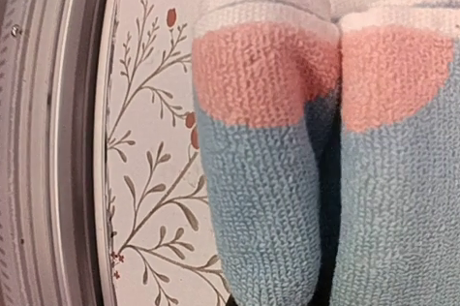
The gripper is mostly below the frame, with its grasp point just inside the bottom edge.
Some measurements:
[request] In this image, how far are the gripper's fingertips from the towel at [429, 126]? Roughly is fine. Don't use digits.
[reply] Seven centimetres.
